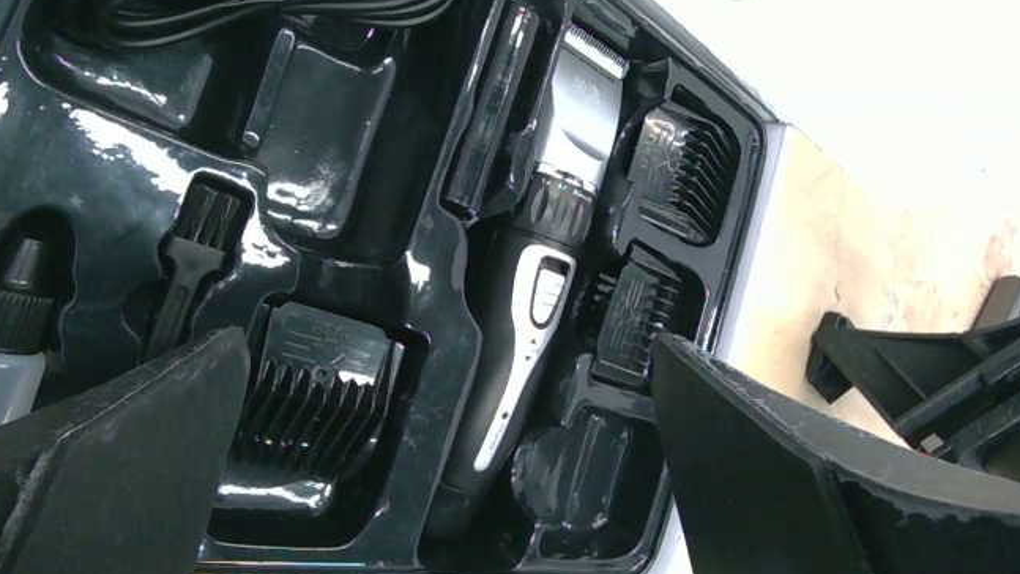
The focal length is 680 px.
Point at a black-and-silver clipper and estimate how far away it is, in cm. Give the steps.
Position in the image: (528, 268)
Endpoints: (437, 536), (596, 40)
Size in the image = sqrt((596 - 437)^2 + (536 - 40)^2) = 521 px
Physical size ≈ 17.7 cm
Distance from the camera = focal length * physical size / size in the image = 680 * 17.7 / 521 = 23.1 cm
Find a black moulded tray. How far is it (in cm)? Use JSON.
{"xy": [70, 134], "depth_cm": 13.5}
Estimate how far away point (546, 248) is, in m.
0.220
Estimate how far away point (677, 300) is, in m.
0.259
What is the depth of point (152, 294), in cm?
14.8
